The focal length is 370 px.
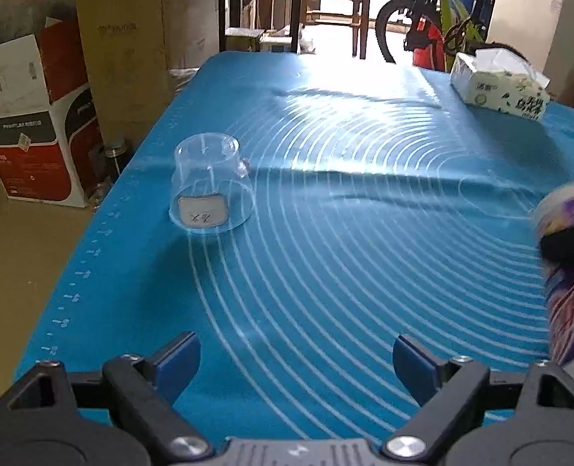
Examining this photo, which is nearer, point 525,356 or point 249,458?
point 249,458

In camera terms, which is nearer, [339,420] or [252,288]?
[339,420]

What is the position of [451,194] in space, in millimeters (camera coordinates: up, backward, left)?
(33, -290, -138)

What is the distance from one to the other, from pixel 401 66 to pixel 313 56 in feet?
0.458

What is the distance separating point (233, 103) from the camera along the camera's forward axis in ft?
1.304

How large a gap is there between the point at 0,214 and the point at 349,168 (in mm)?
1156

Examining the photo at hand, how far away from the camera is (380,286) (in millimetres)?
220

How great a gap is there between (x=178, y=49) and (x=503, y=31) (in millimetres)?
1550

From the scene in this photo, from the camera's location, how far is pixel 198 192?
0.234 meters

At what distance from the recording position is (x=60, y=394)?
0.071 metres

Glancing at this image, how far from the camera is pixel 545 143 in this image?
0.388 metres

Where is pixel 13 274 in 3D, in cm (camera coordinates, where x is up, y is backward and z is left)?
(-9.8, -76.6, 70.9)

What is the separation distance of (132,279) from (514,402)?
210 millimetres

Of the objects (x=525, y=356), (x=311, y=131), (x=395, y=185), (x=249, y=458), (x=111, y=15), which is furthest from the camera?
(x=111, y=15)

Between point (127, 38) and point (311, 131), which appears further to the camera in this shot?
point (127, 38)

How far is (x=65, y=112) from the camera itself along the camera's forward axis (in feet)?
2.513

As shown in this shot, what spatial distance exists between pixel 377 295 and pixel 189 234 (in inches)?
5.07

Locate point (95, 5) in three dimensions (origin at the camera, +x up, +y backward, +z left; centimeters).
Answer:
(49.6, -61.4, 41.6)

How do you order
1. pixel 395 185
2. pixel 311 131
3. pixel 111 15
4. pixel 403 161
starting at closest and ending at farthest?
pixel 395 185 → pixel 403 161 → pixel 311 131 → pixel 111 15

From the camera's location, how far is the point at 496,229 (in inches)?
10.32

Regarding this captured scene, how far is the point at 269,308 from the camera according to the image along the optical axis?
8.10 inches

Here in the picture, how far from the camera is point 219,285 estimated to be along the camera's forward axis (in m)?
0.216

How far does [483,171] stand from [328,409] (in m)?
0.275
